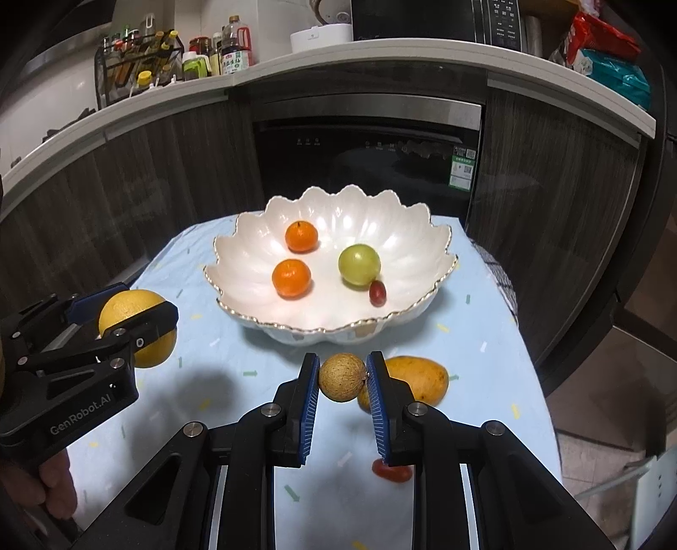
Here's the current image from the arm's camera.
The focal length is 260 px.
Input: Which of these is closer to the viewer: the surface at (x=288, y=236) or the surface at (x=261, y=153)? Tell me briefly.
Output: The surface at (x=288, y=236) sits closer.
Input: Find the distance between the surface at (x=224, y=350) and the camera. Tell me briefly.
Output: It's about 259 mm away.
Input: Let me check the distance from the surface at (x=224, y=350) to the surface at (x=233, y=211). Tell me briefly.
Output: Approximately 603 mm.
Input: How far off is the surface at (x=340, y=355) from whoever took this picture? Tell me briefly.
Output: Estimated at 116 mm.
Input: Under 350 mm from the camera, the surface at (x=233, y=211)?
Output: No
